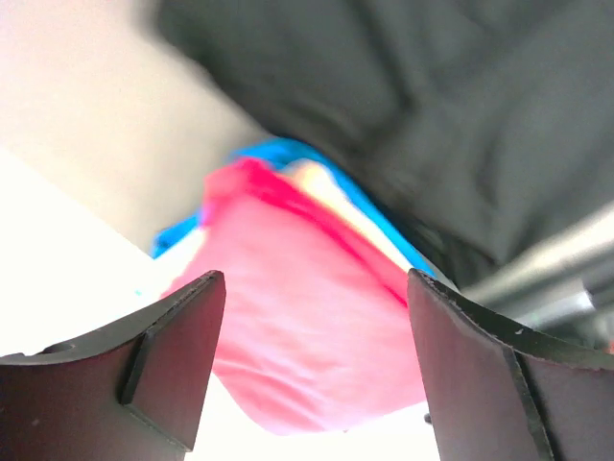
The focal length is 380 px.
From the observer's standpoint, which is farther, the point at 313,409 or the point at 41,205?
the point at 41,205

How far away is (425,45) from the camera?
20.7cm

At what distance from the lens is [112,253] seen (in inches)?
15.45

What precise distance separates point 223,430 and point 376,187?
345 millimetres

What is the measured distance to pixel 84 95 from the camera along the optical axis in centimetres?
28.1

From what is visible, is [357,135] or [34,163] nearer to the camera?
[357,135]

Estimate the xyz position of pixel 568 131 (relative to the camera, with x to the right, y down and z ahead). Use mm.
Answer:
(150, -58, 217)

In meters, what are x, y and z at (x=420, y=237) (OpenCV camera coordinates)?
(0.083, 0.005, 0.287)

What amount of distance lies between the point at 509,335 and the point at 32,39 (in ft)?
1.120

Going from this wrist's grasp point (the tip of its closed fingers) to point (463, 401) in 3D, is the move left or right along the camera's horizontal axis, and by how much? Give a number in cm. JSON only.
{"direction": "right", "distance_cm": 3.6}

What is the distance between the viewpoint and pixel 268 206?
23.4 centimetres

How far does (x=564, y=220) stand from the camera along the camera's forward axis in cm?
25.2

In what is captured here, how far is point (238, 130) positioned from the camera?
0.879ft

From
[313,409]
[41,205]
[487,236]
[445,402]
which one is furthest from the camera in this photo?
[41,205]

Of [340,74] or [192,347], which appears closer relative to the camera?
[192,347]

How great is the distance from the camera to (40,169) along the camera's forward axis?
0.342 m

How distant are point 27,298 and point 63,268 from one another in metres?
0.045

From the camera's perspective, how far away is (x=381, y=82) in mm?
224

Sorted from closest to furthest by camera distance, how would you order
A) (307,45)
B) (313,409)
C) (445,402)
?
(445,402)
(307,45)
(313,409)

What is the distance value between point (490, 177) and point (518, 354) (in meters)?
0.191

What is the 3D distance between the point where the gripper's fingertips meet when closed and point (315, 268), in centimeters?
9.0

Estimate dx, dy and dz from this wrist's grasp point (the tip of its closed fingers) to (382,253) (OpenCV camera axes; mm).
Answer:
(47, -4, 105)

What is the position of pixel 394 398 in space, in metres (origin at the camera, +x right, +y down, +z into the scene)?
(0.062, 0.125, 0.279)

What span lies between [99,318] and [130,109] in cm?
24.2

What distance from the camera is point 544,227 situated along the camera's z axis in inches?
10.14

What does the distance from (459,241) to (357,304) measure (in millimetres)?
96

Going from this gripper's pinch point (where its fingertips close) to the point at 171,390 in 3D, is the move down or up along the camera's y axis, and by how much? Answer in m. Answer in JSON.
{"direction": "down", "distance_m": 0.022}
